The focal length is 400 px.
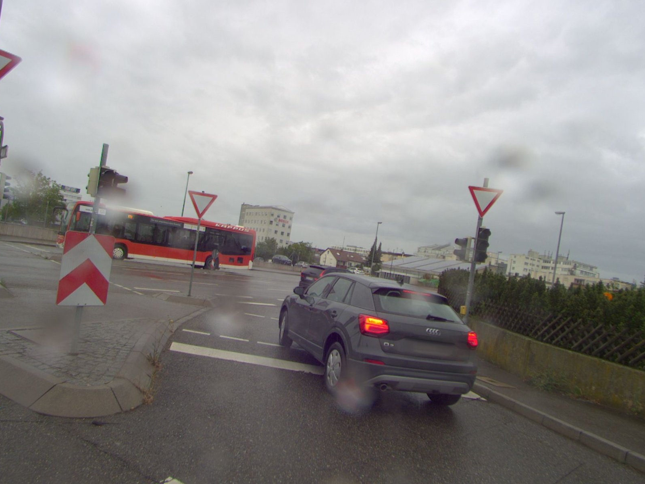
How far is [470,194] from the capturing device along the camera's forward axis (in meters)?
9.94

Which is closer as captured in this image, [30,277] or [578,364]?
[30,277]

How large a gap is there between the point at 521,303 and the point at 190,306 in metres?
7.93

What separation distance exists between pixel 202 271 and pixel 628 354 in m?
21.4

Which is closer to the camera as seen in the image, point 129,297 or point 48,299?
point 48,299

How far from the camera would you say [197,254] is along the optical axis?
25.4 meters

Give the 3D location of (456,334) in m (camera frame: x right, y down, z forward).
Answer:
(1.53, 1.02, 4.62)

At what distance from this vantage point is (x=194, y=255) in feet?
82.8

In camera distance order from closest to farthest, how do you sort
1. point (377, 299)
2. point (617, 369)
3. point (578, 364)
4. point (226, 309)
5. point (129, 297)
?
1. point (377, 299)
2. point (617, 369)
3. point (578, 364)
4. point (129, 297)
5. point (226, 309)

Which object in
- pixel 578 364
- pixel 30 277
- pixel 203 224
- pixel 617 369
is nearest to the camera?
pixel 30 277

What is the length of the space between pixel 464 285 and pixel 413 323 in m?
7.86

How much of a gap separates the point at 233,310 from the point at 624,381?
27.9 feet

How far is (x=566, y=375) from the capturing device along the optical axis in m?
7.24

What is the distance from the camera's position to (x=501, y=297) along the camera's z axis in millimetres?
10323

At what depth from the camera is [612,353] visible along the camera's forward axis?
675 cm

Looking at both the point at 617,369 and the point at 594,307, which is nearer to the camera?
the point at 617,369

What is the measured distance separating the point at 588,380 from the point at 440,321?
4154mm

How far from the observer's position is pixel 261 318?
412 inches

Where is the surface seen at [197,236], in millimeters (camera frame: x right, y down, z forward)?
(-8856, -395, 27540)

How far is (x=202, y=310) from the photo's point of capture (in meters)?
10.0

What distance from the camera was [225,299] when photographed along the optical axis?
13587mm

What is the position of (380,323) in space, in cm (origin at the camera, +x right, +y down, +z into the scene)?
(65, 88, 450)

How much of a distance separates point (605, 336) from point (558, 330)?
0.87 m
